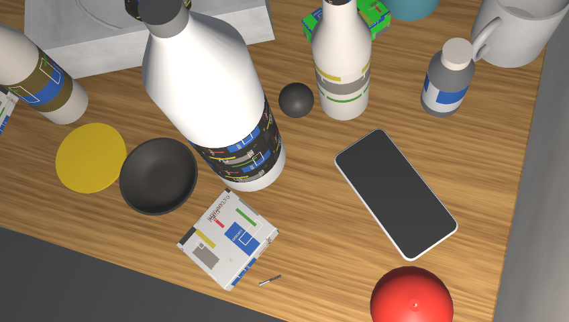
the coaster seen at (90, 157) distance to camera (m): 0.661
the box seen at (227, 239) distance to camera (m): 0.580
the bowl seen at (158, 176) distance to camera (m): 0.641
